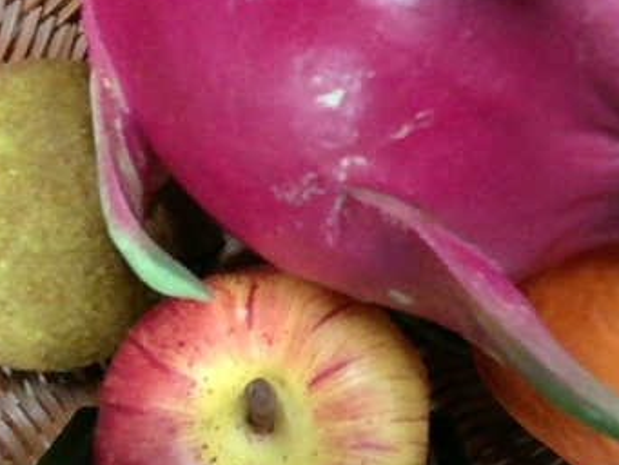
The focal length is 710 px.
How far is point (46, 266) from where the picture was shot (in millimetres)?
135

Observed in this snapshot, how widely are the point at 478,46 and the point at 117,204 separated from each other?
0.063 meters

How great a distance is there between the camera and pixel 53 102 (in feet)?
0.463

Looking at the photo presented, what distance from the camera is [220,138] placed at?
0.106 metres

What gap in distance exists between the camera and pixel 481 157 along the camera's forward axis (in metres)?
0.098

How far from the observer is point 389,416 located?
0.425 feet

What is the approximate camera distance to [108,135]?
122mm

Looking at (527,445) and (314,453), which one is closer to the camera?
(314,453)

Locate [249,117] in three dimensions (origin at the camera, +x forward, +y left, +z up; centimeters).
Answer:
(10.1, 0.9, 1.7)

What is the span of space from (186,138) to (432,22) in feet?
0.140

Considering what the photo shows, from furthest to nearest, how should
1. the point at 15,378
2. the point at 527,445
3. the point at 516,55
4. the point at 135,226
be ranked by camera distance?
the point at 527,445 → the point at 15,378 → the point at 135,226 → the point at 516,55

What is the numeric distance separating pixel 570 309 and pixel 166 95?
8.2cm

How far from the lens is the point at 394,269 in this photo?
107mm

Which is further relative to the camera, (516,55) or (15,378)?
(15,378)

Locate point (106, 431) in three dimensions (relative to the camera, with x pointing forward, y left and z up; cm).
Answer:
(13.5, 3.8, -3.8)

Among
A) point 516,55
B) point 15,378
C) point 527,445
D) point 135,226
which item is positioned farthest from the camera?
point 527,445

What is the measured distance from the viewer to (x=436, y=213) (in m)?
0.100

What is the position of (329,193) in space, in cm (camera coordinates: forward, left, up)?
(10.2, -0.3, 0.6)

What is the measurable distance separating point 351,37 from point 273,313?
56 millimetres

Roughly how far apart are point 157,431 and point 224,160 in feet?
0.177

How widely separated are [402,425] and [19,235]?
0.264ft

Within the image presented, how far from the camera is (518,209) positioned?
0.103 m

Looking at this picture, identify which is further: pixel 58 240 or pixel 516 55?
pixel 58 240
